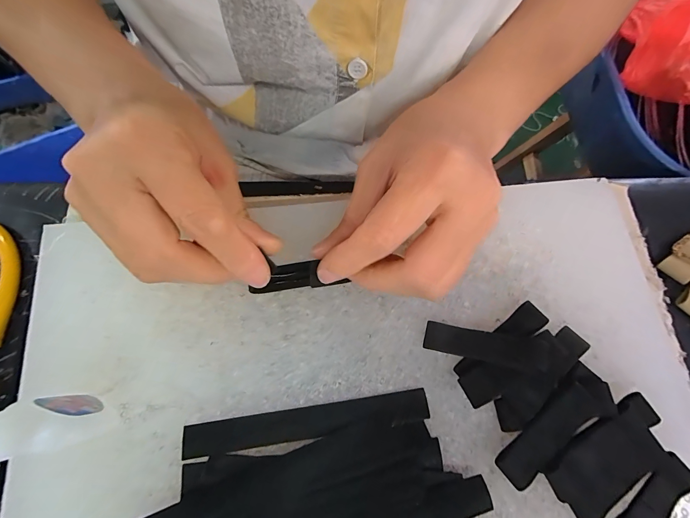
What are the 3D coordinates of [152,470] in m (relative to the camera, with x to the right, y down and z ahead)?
(-0.093, 0.102, 0.155)

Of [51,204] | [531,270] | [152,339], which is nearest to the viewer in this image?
[152,339]

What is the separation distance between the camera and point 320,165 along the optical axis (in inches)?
12.11

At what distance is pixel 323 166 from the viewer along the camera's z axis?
1.013 feet

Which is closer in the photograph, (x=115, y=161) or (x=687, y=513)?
(x=115, y=161)

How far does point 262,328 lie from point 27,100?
5.040ft

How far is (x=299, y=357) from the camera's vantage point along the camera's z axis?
0.175 metres

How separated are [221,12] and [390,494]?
0.864 feet

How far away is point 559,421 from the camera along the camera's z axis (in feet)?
0.517

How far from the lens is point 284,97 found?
0.235 m

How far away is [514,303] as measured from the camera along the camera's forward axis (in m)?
0.189

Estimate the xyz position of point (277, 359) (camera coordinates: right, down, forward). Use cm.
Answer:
(-3.6, 5.5, 17.3)

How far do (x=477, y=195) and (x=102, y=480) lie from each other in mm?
217

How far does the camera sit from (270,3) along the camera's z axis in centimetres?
17.3

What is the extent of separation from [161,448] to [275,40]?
0.228m

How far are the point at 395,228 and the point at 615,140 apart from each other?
1.360ft

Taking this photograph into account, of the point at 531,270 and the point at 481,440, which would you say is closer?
the point at 481,440

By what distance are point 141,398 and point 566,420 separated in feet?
0.699

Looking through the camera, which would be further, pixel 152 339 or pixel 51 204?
pixel 51 204

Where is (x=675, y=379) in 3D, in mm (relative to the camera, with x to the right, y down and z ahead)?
(192, 70, 186)

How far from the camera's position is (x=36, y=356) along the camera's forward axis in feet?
0.544

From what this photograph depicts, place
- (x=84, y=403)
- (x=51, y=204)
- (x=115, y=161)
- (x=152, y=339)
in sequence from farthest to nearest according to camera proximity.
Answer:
1. (x=51, y=204)
2. (x=152, y=339)
3. (x=84, y=403)
4. (x=115, y=161)

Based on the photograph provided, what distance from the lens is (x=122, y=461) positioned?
0.155m
